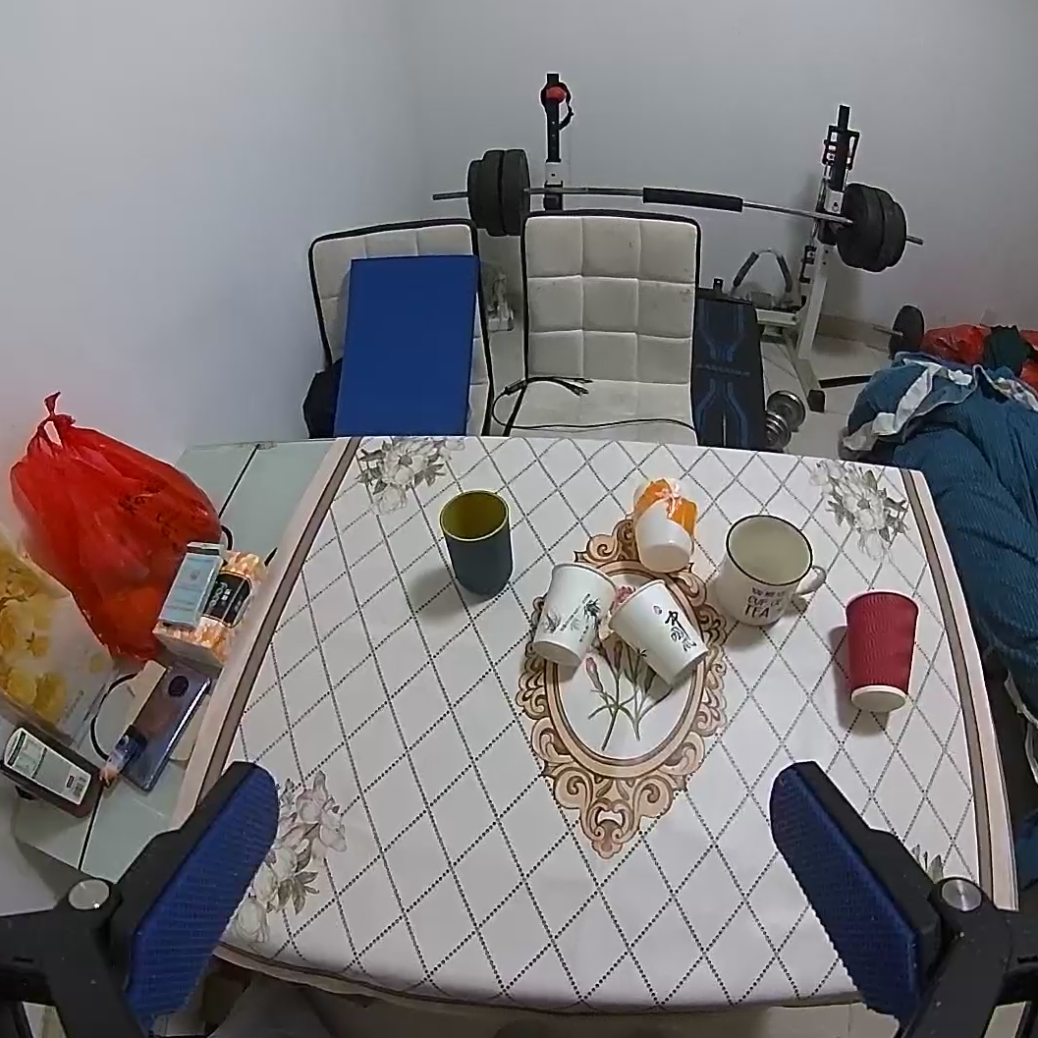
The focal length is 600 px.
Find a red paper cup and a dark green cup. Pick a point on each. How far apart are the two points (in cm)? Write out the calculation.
Red paper cup: pixel (879, 620), depth ≈ 54.3 cm
Dark green cup: pixel (475, 522), depth ≈ 64.2 cm
Offset in the image plane ≈ 43.0 cm
Depth offset = 64.2 - 54.3 = 9.9 cm
Straight-line distance = √(offset in the image plane² + depth offset²) = √(43.0² + 9.9²) = 44.1 cm
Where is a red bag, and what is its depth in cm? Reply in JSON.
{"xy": [115, 519], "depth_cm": 59.6}
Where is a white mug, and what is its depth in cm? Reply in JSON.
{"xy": [764, 572], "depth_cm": 57.2}
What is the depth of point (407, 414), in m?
1.22
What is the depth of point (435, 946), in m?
0.46
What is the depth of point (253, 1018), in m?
0.81
